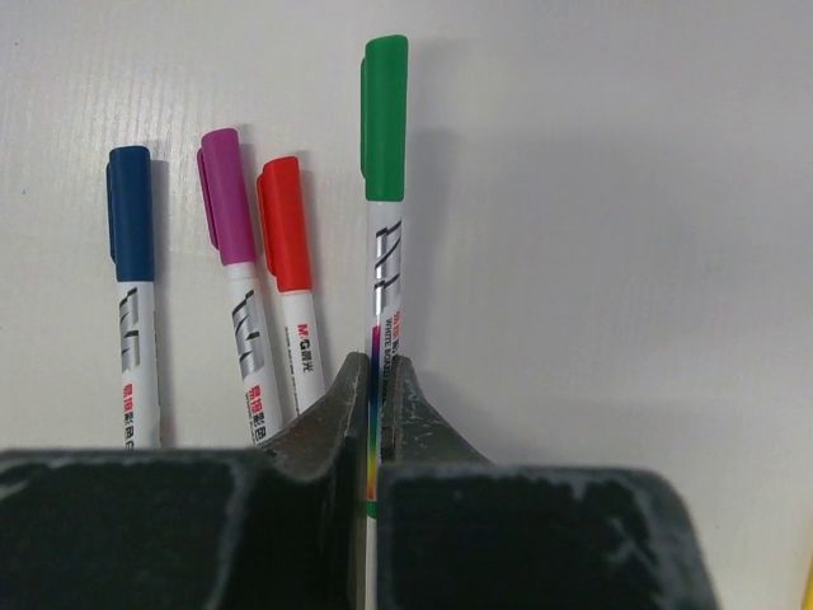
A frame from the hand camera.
If the arm adds an item to the right end of the row formed by the green cap near (385,54) and the pen near (219,164), which one does it go next to, the green cap near (385,54) or the pen near (219,164)?
Options: the green cap | the pen
the green cap
After a 180-degree roll of the camera about its lens axis, is the green cap near (385,54) pictured to the left or right of the pen near (219,164)?
Options: right | left
left
